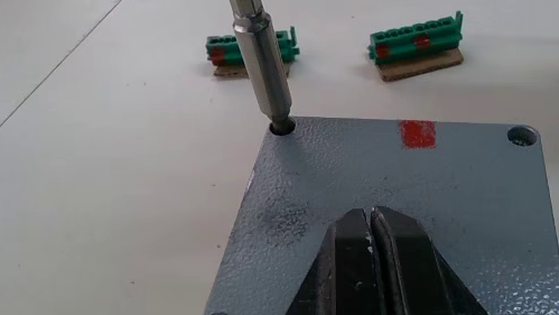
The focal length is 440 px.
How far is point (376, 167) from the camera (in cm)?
11.5
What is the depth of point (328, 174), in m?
0.115
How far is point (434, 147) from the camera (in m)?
0.118
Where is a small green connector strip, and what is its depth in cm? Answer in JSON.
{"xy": [431, 37], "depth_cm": 21.9}
